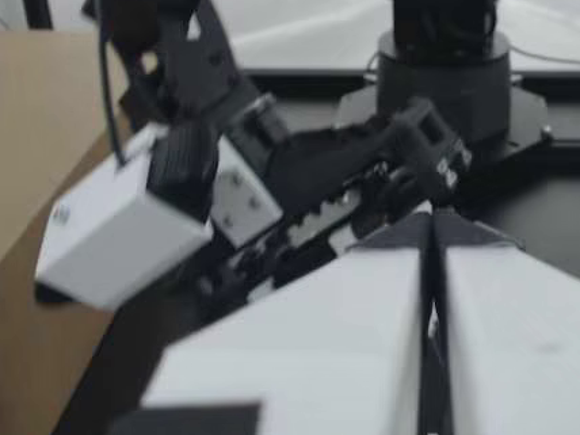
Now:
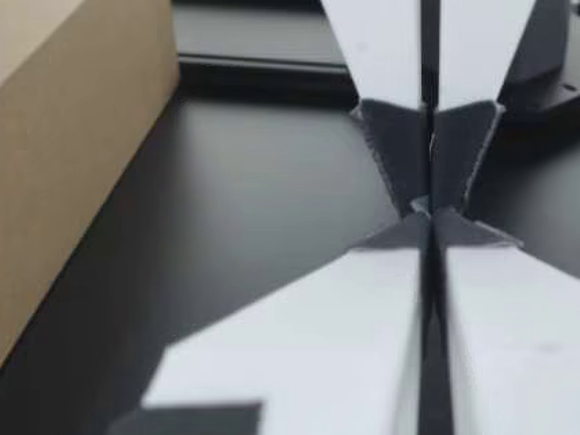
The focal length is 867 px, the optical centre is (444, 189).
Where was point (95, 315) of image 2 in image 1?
[153, 338]
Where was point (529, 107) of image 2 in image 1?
[484, 160]
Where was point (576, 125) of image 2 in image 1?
[523, 175]
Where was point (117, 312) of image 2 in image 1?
[170, 335]
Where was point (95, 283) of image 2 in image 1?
[149, 316]
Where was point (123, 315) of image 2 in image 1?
[175, 337]
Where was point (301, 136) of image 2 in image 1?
hidden
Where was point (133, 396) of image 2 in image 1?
hidden
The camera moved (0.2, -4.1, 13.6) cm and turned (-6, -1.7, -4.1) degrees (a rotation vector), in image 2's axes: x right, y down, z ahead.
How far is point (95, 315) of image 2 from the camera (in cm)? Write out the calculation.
Same point in image 1: (153, 338)
Lens distortion: small
With the camera's turn undone = (153, 338) rotated by (6, 1.7, 4.1) degrees = (178, 225)
Shift in y = 225 - 315 = -90 px
Pixels from centre = 225 - 189 = 36 px
Depth = (focal length × move down - pixels from centre × move ahead) / shift = (867 × (-4.1) - 36 × 13.6) / (-90) = (-3554.7 - 489.6) / (-90) = -4044.3 / (-90) = 44.9 cm
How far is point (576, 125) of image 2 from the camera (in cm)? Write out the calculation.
Same point in image 1: (523, 175)
Lens distortion: small
With the camera's turn undone = (523, 175) rotated by (6, 1.7, 4.1) degrees = (554, 90)
Shift in y = 90 - 125 = -35 px
Pixels from centre = 90 - 189 = -99 px
Depth = (focal length × move down - pixels from centre × move ahead) / shift = (867 × (-4.1) - (-99) × 13.6) / (-35) = (-3554.7 - (-1346.4)) / (-35) = -2208.3 / (-35) = 63.1 cm
